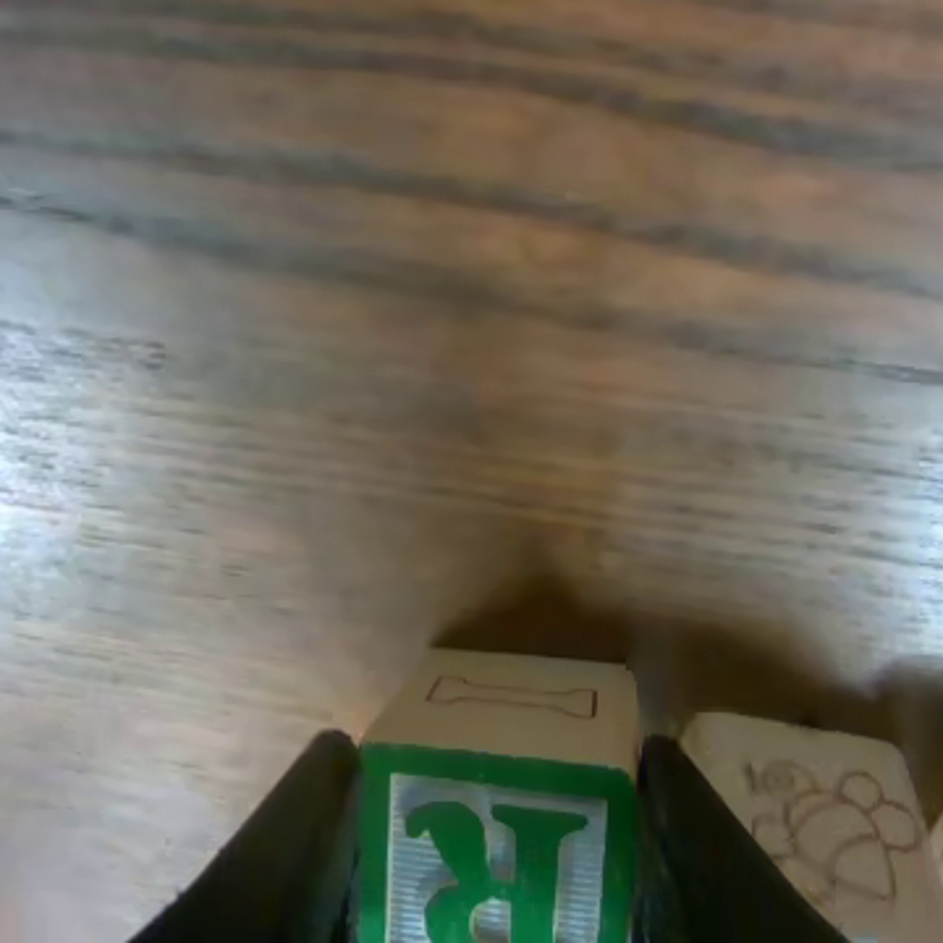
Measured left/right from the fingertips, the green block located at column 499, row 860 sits 0.1 cm right.
